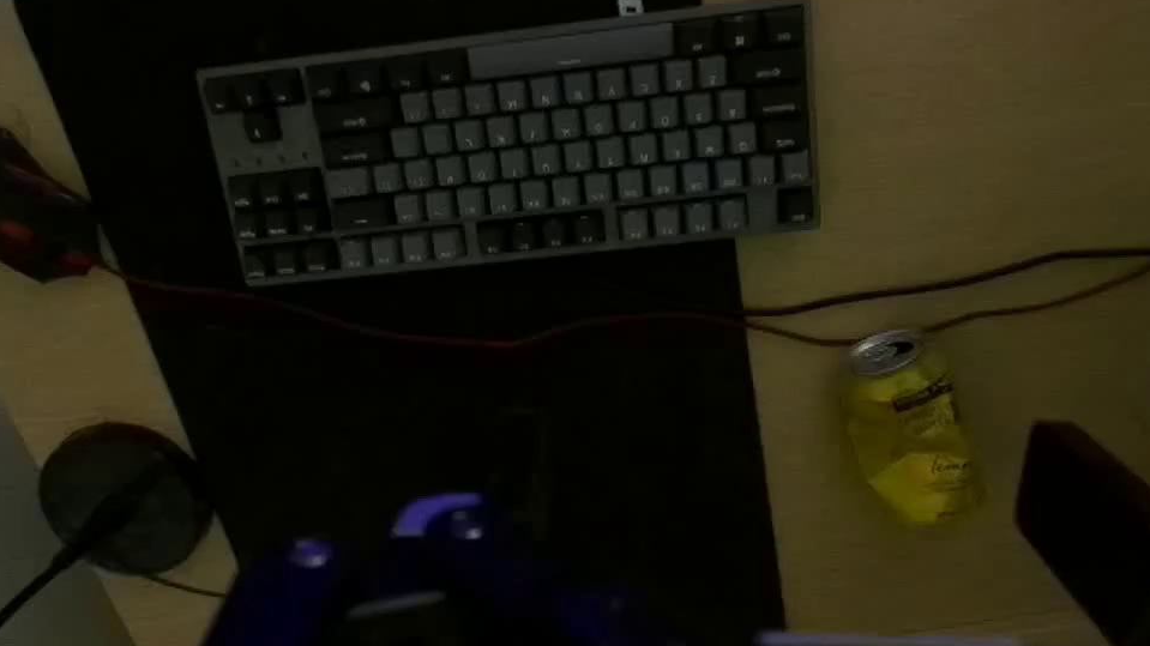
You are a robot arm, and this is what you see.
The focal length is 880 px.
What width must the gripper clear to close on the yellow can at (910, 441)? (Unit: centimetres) around 7.1 cm
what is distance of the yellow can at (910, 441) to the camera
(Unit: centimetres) around 54.8 cm
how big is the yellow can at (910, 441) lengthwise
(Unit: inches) around 5.1 in
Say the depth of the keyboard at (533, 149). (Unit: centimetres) around 53.1 cm
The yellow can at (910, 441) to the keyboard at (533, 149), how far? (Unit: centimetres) around 29.4 cm
